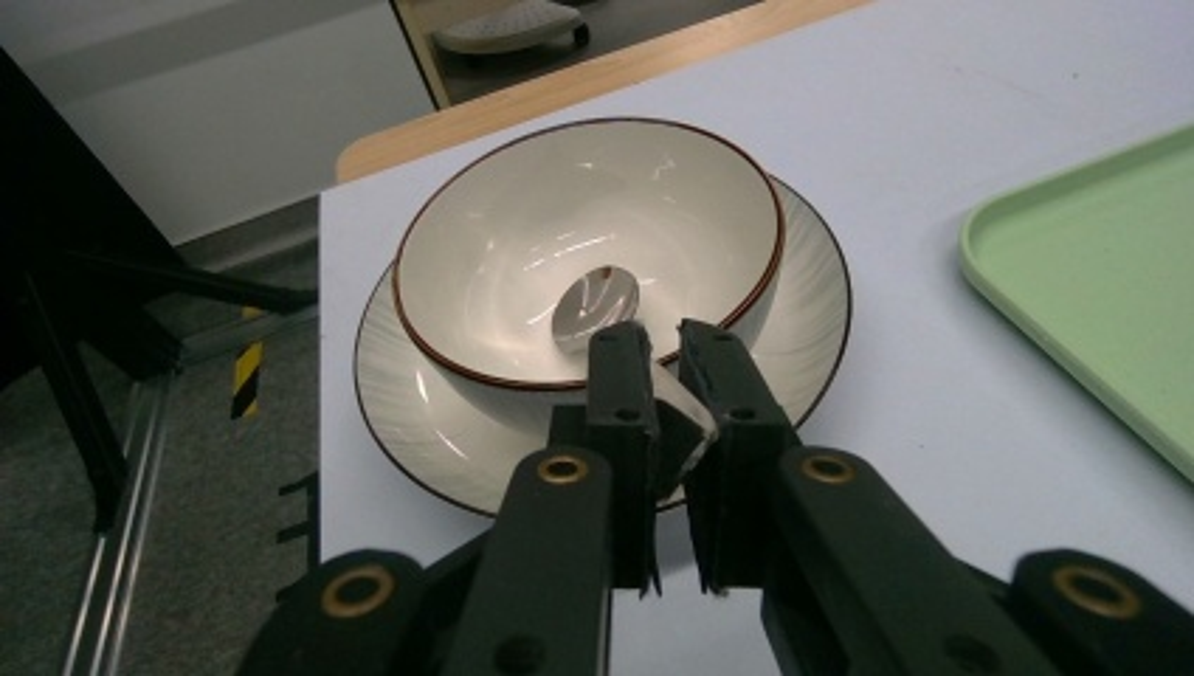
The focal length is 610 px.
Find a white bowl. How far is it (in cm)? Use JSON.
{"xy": [635, 195], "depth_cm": 21.4}
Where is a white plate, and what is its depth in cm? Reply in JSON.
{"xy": [457, 452], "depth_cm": 20.2}
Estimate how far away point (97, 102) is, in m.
1.095
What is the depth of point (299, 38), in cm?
111.9
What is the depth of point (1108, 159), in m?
0.242
